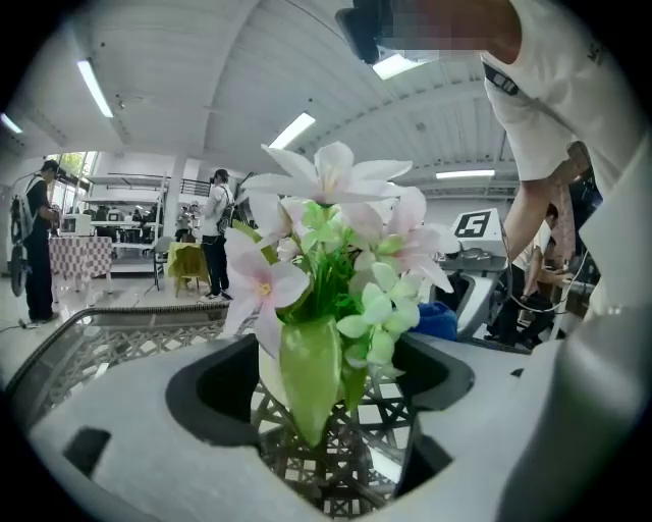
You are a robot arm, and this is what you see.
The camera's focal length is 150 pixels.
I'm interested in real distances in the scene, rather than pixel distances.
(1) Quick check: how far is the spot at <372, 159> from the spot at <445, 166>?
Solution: roughly 166.5 cm
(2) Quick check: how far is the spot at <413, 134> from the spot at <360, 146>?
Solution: roughly 102.8 cm
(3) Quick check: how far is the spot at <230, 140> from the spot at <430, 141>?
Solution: roughly 384.2 cm
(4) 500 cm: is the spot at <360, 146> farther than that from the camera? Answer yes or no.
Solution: no
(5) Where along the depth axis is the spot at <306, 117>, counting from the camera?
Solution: roughly 155.6 cm
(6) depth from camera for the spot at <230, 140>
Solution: roughly 236.6 cm
